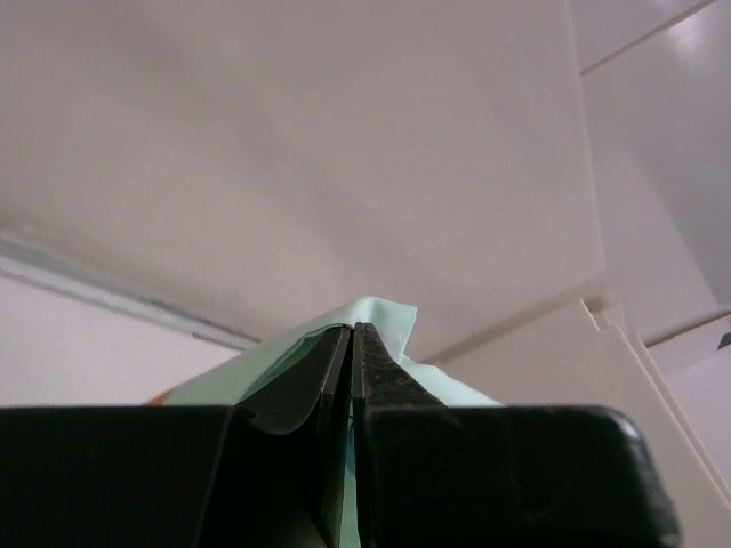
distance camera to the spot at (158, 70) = 0.342 meters
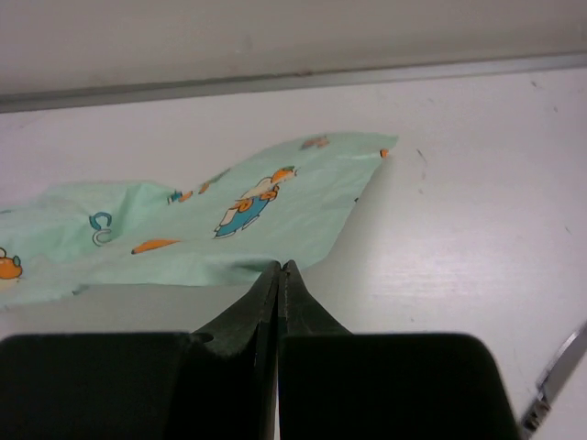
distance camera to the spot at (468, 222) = 0.410 meters
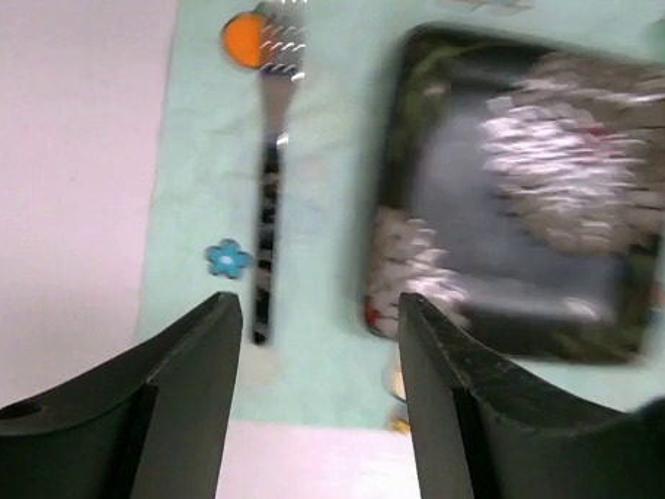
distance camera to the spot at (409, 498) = 0.399 meters
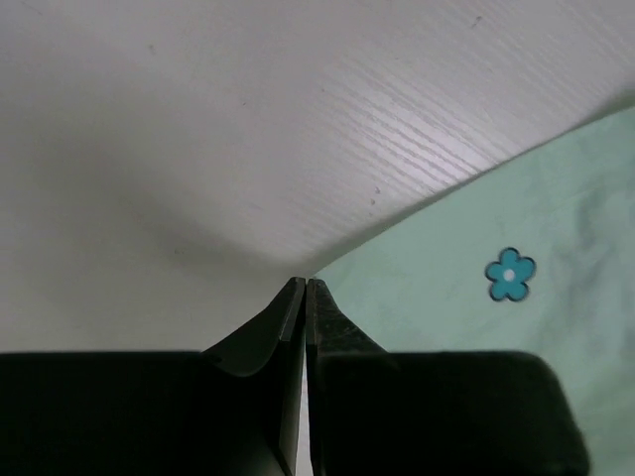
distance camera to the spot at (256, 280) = 0.163 meters
